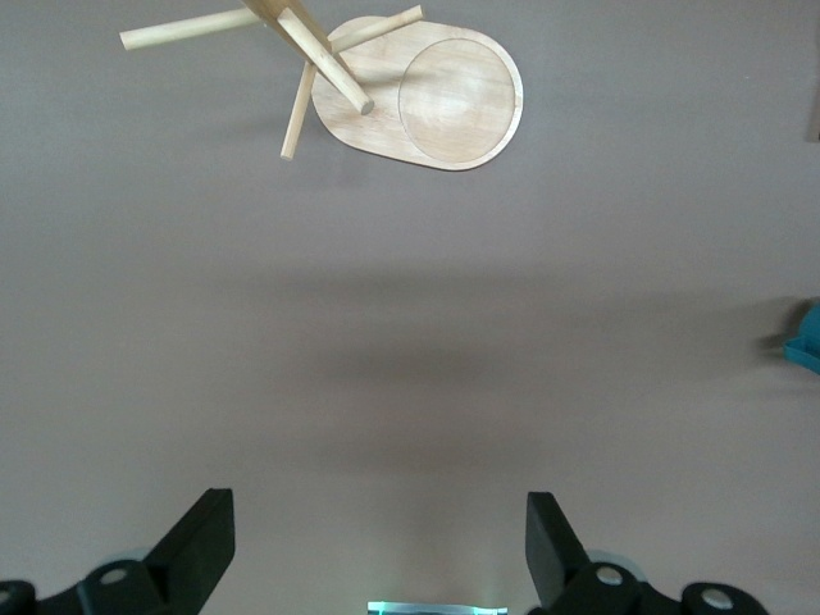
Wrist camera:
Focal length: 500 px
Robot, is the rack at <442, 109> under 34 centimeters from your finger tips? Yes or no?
No
